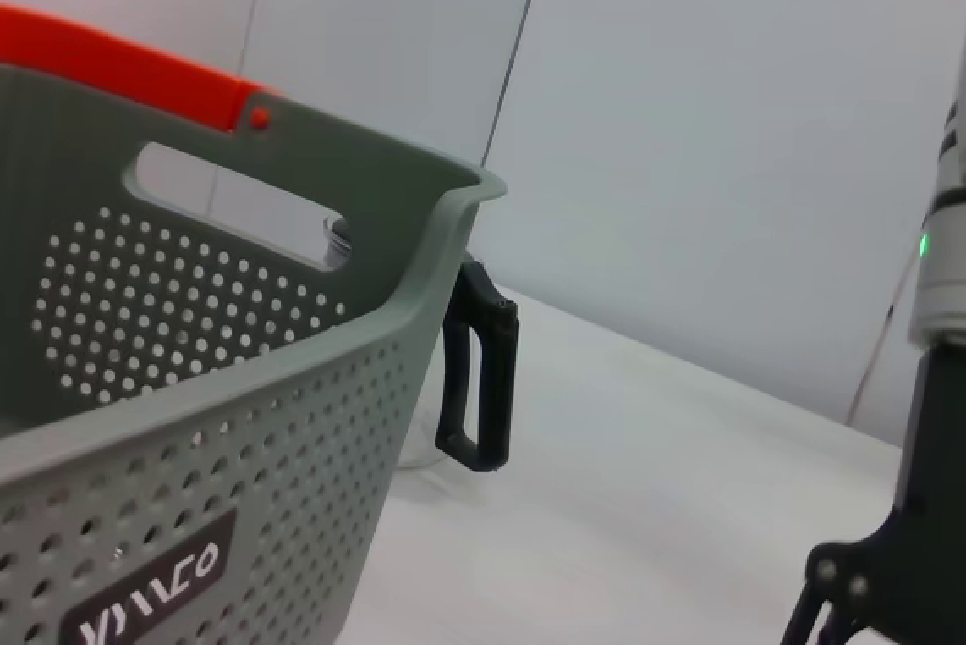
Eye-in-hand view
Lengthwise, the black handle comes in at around 10 cm.
